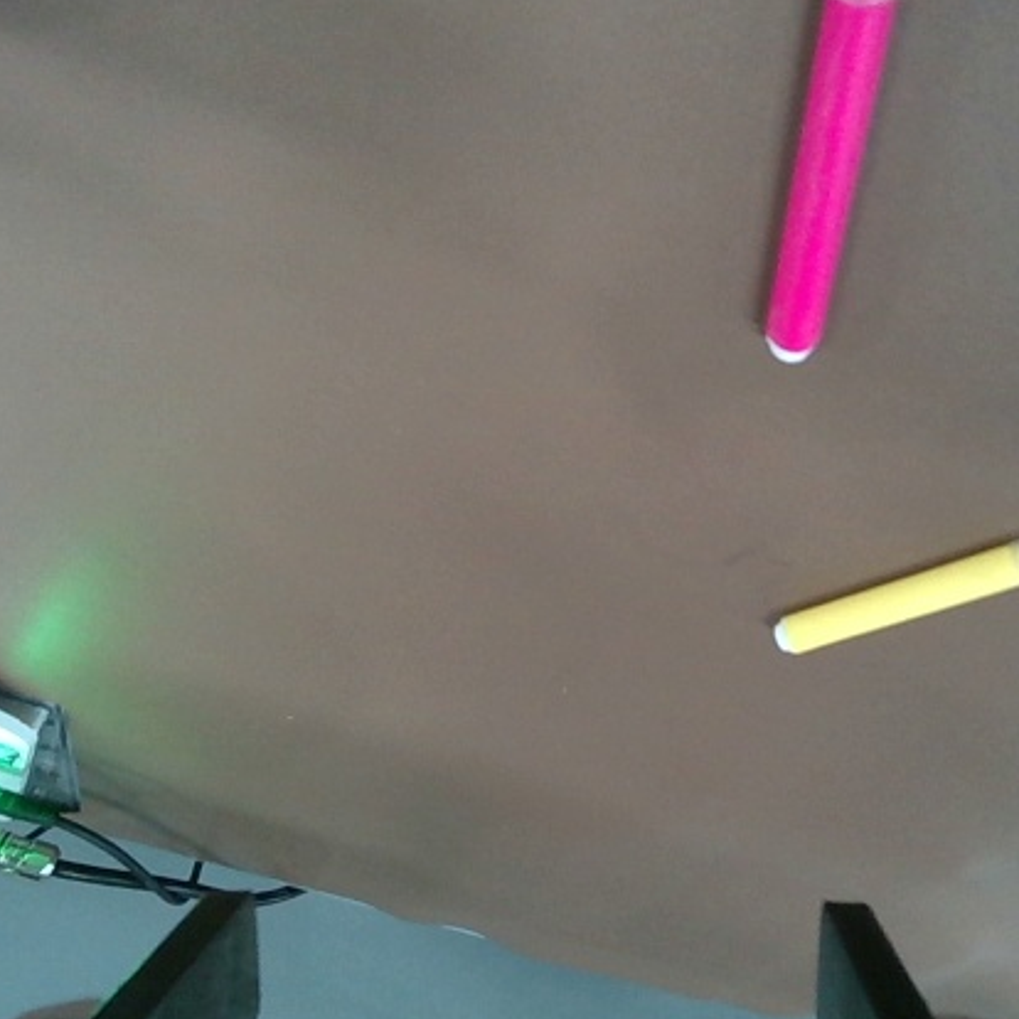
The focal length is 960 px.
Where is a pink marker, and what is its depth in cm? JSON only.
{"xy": [818, 254], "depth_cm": 25.5}
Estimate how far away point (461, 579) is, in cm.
40.0
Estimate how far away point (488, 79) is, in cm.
23.9
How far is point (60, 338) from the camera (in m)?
0.325
